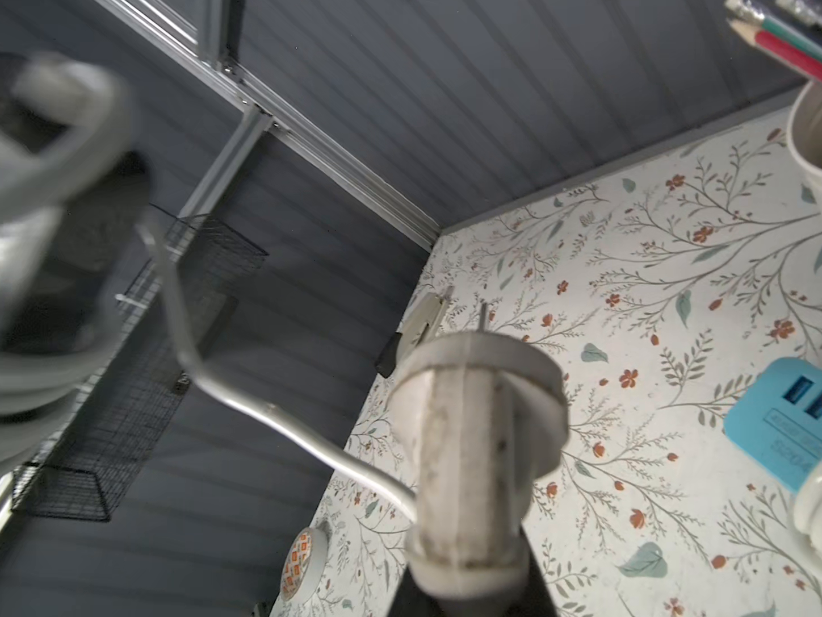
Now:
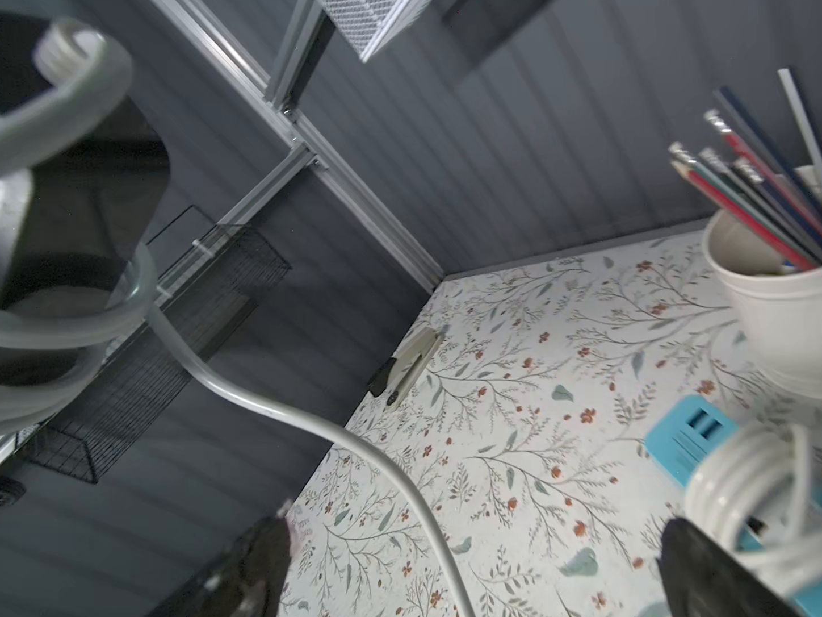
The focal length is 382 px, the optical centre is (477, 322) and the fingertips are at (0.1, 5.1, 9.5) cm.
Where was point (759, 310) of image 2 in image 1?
out of view
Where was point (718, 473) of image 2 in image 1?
out of view
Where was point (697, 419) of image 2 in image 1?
[796, 389]
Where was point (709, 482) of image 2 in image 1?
out of view
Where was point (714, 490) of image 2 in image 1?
out of view
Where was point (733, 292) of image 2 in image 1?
out of view
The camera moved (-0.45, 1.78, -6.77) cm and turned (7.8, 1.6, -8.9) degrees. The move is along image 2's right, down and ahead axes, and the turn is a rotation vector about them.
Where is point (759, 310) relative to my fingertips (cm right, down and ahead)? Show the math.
Match in image 1: out of view, so can't triangulate
Depth by eye ~ 23.4 cm
Right of the camera = (x - centre x) * depth / focal length = (759 - 477) * 23.4 / 382 = 17.3 cm
Down from the camera = (y - centre y) * depth / focal length = (310 - 322) * 23.4 / 382 = -0.7 cm
From the fingertips = (right, down, depth) - fingertips = (17.3, -0.7, 23.4) - (0.1, 5.1, 9.5) = (17.2, -5.8, 13.9) cm
Between the fingers? no
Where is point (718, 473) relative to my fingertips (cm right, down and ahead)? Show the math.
Match in image 1: out of view, so can't triangulate
Depth by eye ~ 20.4 cm
Right of the camera ~ 12.9 cm
Down from the camera ~ 7.5 cm
From the fingertips = (right, down, depth) - fingertips = (12.9, 7.5, 20.4) - (0.1, 5.1, 9.5) = (12.8, 2.4, 10.9) cm
Between the fingers? no
